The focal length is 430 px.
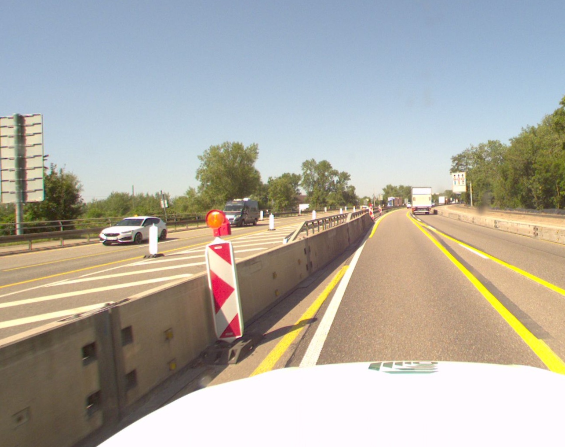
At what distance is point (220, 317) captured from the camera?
16.6 ft

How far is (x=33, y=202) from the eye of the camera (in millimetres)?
29921

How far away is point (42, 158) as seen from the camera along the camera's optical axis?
2997cm

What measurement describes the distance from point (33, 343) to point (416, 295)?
5271 mm

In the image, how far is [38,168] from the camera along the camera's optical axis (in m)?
29.8

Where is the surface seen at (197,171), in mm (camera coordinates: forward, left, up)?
(69271, 11522, 7884)

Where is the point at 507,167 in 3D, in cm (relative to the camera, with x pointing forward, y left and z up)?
(4850, -2839, 694)

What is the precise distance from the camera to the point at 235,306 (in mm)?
5041

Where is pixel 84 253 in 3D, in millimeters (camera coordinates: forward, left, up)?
(22640, 8421, -1254)

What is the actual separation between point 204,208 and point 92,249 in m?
43.0

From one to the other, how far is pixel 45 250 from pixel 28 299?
14830 mm

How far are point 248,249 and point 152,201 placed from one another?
1085 inches

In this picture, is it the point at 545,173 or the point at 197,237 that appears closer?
the point at 197,237

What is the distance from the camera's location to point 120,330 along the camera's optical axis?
380 cm

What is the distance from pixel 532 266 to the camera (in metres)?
8.86

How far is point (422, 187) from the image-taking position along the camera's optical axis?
4771 cm

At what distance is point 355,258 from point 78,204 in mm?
28738

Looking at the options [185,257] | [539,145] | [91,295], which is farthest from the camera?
[539,145]

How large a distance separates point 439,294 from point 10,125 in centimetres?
3062

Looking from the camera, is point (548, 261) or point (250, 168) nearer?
point (548, 261)

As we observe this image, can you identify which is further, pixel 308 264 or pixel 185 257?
pixel 185 257

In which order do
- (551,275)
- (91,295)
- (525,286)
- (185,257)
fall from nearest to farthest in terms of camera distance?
1. (525,286)
2. (551,275)
3. (91,295)
4. (185,257)

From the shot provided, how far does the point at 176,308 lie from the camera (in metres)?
4.59
